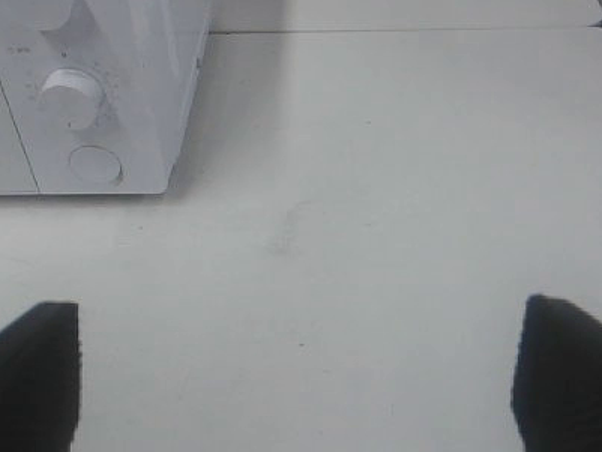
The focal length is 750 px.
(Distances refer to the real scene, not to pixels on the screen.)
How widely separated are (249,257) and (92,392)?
0.441 feet

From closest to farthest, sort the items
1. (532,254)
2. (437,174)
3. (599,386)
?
(599,386) < (532,254) < (437,174)

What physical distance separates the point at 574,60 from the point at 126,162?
415 millimetres

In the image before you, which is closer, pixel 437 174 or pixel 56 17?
pixel 56 17

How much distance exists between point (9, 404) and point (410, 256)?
17.27 inches

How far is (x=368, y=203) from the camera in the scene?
1.821ft

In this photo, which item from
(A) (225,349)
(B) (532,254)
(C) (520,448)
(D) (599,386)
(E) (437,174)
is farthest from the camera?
(E) (437,174)

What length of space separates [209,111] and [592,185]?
313 mm

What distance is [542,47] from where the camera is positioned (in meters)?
0.692

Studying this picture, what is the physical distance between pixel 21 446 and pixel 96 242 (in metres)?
0.452

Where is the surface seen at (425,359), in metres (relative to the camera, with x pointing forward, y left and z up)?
(0.461, -0.075, -0.080)

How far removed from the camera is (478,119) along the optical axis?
62.1 cm

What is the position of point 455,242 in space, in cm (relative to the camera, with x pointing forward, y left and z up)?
(52.6, -10.8, -1.1)

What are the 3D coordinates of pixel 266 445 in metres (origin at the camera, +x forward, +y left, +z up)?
(0.427, 0.019, -0.120)

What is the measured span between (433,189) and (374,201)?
0.152 feet

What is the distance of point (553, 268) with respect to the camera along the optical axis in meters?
0.508

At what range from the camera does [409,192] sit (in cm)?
56.1

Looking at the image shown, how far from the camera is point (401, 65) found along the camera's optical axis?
0.679 m

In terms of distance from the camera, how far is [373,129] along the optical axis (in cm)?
61.6

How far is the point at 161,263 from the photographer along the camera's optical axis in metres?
0.521

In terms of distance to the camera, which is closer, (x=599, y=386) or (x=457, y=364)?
(x=599, y=386)

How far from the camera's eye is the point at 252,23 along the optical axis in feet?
2.422

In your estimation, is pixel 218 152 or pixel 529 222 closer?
pixel 529 222
